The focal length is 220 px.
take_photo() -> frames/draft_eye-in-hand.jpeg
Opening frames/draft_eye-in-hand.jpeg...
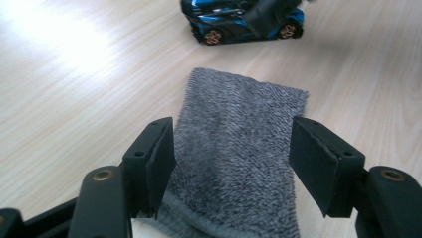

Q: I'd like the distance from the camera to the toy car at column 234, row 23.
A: 23.4 cm
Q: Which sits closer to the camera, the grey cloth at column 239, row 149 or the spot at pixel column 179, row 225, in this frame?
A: the spot at pixel column 179, row 225
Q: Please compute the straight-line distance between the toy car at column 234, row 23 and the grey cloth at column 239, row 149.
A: 14.6 cm
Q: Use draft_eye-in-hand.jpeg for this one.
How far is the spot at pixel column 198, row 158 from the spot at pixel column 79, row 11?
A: 26.3 cm
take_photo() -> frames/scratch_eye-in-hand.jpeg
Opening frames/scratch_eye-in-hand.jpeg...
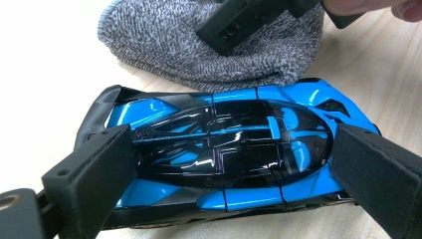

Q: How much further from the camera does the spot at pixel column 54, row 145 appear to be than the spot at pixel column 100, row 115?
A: 3.6 cm
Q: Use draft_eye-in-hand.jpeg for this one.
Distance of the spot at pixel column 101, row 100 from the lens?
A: 20.1 cm
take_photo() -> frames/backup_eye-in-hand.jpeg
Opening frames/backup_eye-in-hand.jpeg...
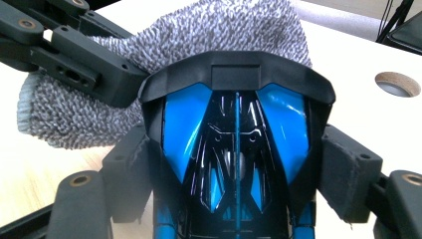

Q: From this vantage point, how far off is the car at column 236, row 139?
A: 7.2 cm
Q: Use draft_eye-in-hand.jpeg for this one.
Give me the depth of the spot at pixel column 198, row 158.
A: 15.9 cm
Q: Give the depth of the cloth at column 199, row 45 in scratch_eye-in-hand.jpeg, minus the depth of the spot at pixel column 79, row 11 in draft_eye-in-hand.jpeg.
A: -14.5 cm
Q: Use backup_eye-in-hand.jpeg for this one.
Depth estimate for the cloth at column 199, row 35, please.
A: 10.3 cm
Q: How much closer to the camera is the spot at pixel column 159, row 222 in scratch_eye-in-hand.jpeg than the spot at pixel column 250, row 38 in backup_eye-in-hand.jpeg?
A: 2.2 cm
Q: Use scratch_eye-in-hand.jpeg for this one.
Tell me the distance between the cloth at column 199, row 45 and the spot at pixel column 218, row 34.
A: 1.4 cm
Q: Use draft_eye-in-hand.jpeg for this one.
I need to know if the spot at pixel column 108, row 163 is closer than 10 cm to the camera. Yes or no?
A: no
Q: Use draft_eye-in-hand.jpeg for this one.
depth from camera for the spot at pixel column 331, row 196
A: 6.7 cm
